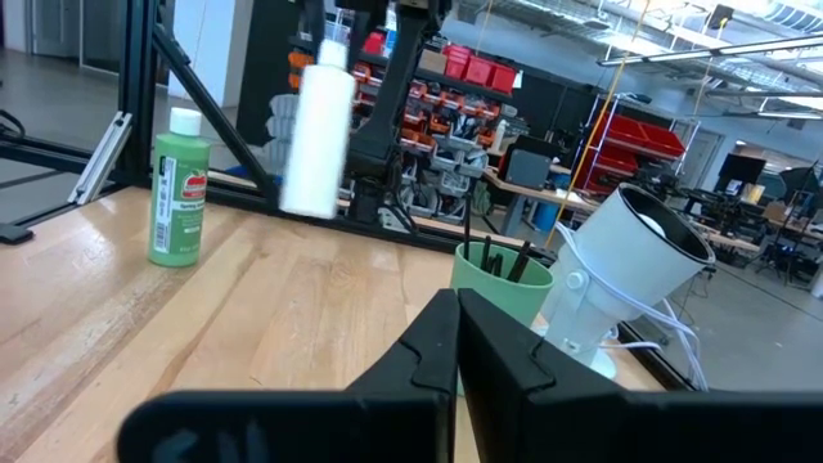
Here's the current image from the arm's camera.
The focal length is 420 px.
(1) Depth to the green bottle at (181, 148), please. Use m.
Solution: 0.392 m
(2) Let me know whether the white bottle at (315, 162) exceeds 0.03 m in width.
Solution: yes
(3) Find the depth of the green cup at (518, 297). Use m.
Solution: 0.324 m
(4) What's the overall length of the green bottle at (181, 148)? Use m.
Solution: 0.163 m
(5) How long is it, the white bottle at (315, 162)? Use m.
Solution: 0.159 m
